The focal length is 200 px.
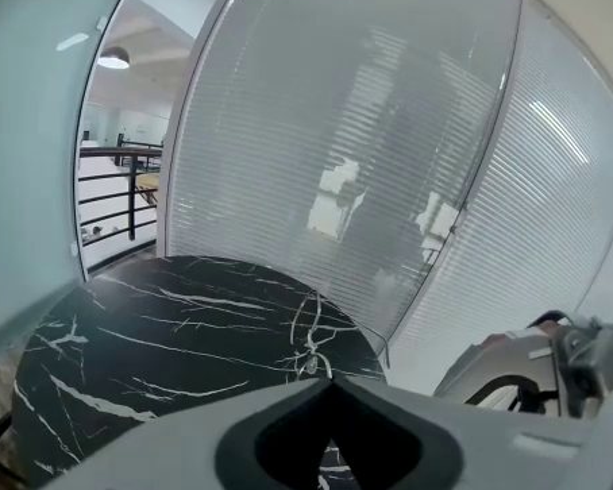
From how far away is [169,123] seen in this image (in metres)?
0.701

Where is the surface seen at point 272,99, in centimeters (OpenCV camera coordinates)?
(-12.7, -50.7, 65.4)

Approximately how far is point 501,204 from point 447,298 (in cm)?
44.4

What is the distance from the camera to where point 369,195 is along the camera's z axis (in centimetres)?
68.3

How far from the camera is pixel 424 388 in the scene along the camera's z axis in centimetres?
83.0

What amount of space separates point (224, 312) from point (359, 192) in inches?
22.07

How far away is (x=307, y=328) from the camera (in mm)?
510

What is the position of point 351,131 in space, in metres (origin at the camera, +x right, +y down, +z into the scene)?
(0.141, -0.383, 0.643)

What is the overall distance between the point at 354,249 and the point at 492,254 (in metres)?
0.579

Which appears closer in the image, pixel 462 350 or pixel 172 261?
pixel 172 261

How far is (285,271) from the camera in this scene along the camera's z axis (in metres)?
0.801

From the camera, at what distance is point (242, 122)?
68.8 centimetres

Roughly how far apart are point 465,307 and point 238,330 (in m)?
0.893

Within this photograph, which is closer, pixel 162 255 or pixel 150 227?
pixel 162 255

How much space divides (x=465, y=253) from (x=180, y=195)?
1.162 meters

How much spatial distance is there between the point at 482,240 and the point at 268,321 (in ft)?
2.721

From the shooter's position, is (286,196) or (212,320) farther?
(286,196)

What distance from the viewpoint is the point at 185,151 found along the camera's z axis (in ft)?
2.445

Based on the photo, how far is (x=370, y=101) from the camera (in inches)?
23.83

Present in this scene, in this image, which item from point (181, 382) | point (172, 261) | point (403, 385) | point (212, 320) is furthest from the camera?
point (403, 385)

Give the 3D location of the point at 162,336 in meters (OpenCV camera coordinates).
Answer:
(-0.305, 0.177, 0.355)

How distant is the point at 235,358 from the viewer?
365 mm

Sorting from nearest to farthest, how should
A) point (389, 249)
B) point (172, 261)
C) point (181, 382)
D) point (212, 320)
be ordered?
point (181, 382) → point (212, 320) → point (172, 261) → point (389, 249)
